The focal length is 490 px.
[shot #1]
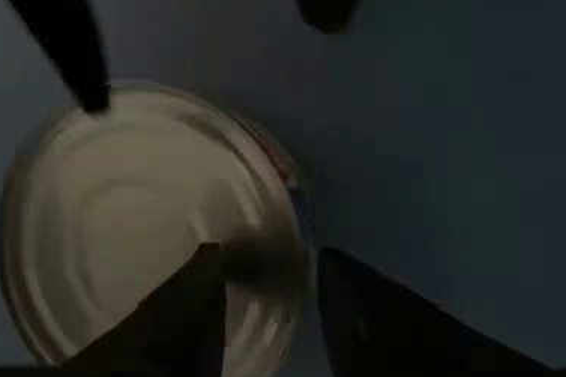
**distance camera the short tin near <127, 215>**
12.1 centimetres.

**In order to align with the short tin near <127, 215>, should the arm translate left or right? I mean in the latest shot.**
Left.

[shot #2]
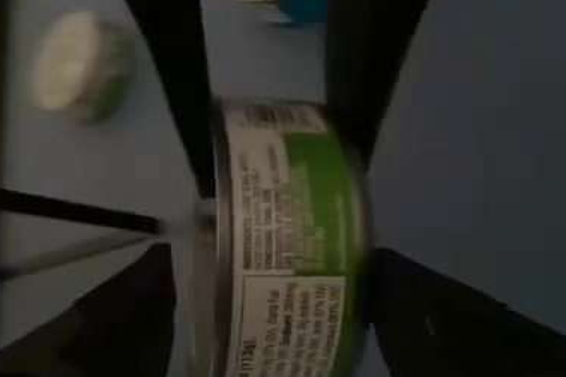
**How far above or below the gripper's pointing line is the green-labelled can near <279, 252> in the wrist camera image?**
Up 1.0 centimetres.

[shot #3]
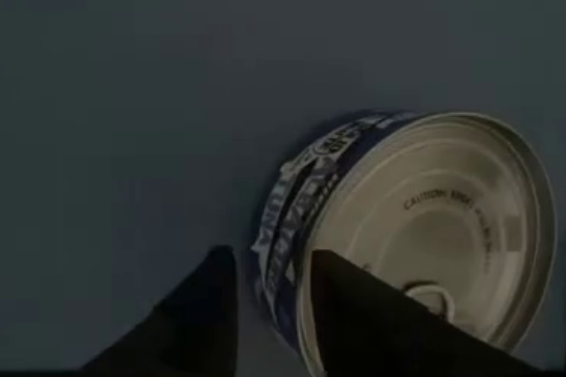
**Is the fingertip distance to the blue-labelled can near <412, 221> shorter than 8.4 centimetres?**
Yes.

